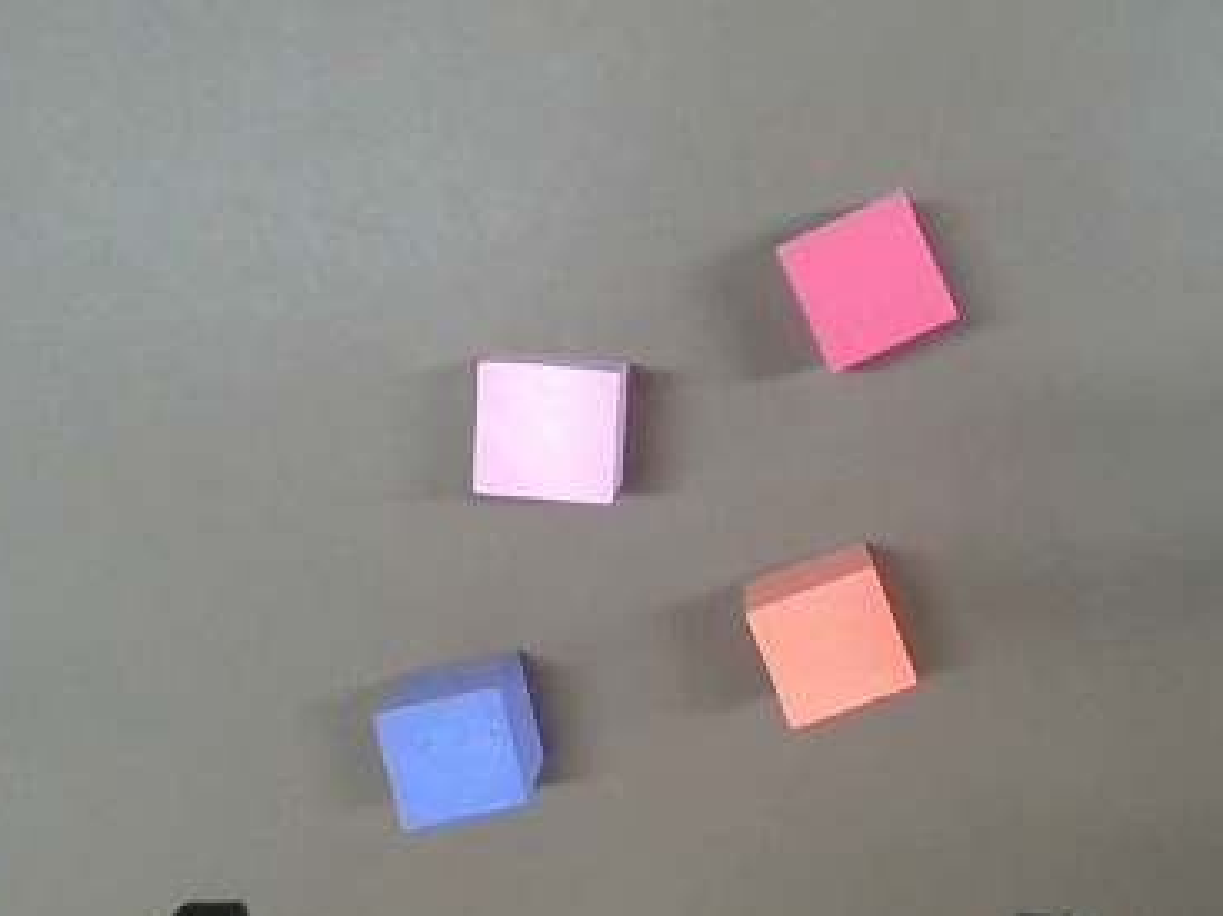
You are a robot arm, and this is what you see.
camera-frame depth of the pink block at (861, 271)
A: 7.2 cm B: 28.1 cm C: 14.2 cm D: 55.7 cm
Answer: D: 55.7 cm
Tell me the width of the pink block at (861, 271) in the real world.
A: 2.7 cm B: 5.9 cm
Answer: B: 5.9 cm
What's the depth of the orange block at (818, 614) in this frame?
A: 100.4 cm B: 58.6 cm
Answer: B: 58.6 cm
